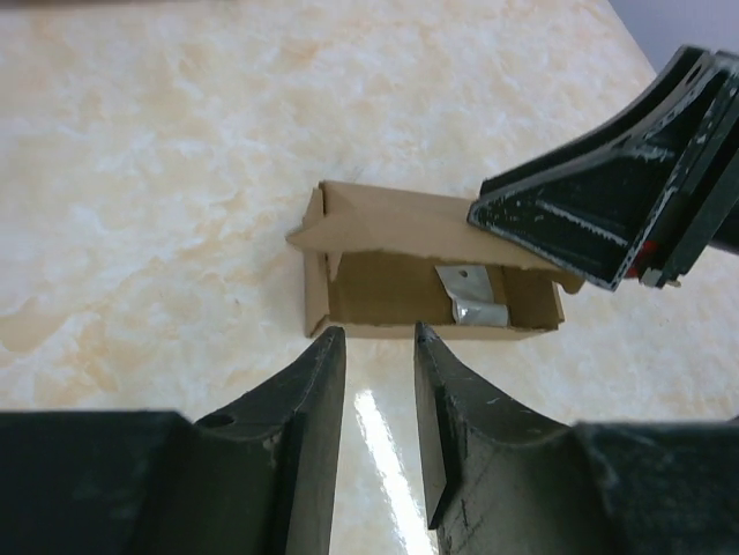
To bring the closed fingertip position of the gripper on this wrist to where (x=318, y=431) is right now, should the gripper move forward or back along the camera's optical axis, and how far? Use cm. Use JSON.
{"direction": "back", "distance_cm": 6.5}

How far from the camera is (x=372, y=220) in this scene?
22.8 cm

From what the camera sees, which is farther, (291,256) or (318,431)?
(291,256)

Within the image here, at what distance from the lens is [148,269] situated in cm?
29.4

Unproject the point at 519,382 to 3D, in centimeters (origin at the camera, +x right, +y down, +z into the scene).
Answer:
(11.5, 8.3, 36.0)

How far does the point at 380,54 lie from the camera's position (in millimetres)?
455

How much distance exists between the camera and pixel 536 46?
56.4 cm

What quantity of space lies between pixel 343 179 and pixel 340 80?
11.2 cm

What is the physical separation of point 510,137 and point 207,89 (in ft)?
0.990

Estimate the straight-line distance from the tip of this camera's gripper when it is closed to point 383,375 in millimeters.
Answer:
181

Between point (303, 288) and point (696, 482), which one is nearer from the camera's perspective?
point (696, 482)

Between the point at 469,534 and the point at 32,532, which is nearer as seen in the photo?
the point at 32,532

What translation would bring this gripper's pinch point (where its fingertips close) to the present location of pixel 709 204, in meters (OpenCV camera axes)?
(0.134, -0.049, 0.031)

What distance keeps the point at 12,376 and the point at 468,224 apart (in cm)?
26.4

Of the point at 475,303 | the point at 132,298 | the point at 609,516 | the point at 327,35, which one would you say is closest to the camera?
the point at 609,516

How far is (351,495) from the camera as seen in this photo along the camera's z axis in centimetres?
28.4

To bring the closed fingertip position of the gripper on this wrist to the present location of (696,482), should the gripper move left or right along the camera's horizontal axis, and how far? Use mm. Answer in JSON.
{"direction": "right", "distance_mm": 21}

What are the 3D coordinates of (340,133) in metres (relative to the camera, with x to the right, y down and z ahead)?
(-0.031, -0.127, 0.396)

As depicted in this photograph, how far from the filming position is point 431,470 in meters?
0.093

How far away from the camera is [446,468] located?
0.072 m

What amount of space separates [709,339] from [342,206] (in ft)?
1.392

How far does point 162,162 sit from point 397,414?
0.248 meters

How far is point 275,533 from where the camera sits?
0.064 m

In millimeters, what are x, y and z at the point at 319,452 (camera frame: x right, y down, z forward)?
(-11, 33, 86)

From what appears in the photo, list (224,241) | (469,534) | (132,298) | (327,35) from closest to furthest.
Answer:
(469,534)
(132,298)
(224,241)
(327,35)

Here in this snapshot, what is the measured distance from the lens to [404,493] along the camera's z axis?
0.295 metres

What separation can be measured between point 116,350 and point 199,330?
0.159ft
